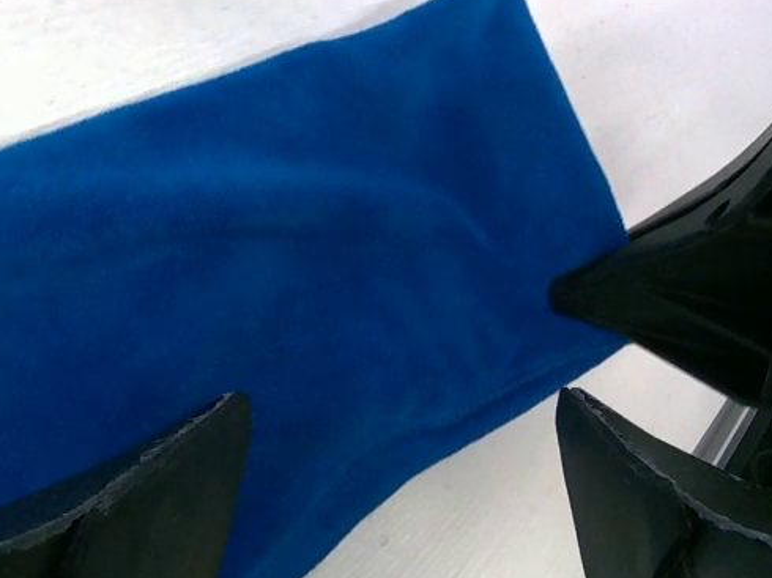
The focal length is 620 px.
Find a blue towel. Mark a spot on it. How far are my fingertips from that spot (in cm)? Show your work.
Where the fingertips would meet: at (404, 399), depth ≈ 14.8 cm
Blue towel: at (328, 230), depth ≈ 19.9 cm
Ahead = object depth - fingertip depth = 19.9 - 14.8 = 5.1 cm
Right of the fingertips ≈ -2.7 cm
Down from the fingertips ≈ -4.6 cm
Distance = sqrt(ahead^2 + right^2 + down^2) = sqrt(5.1^2 + (-2.7)^2 + (-4.6)^2) = 7.4 cm
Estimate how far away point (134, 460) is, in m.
0.10
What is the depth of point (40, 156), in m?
0.16
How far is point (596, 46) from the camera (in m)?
0.32
